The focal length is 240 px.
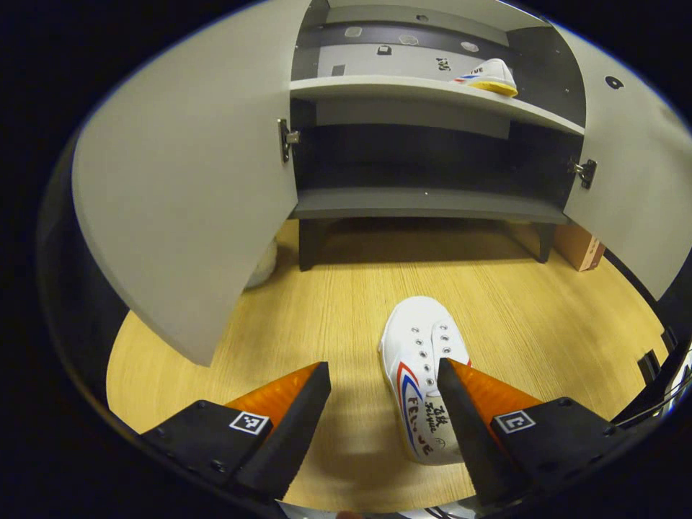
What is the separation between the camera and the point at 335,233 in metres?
0.481

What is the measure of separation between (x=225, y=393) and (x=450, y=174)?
0.588 meters

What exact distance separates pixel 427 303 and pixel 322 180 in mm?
313

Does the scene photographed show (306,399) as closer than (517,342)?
Yes

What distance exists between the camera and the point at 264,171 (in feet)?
0.678

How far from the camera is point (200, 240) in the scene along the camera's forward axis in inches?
4.97

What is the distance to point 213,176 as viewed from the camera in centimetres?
12.9

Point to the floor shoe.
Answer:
(420,378)

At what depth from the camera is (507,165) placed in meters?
0.448

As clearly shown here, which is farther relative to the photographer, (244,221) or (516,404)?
(244,221)

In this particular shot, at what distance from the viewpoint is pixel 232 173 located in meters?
0.152

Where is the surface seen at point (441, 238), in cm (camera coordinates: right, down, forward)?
(19.4, -4.9, 44.0)

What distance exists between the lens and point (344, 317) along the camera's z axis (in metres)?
0.302

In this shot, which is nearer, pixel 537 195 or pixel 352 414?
pixel 352 414

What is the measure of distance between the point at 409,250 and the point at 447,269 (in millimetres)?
85

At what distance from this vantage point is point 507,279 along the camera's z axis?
32.3cm

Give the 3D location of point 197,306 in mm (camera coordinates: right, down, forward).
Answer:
(-96, 33, 122)

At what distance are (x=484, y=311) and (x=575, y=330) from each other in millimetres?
173
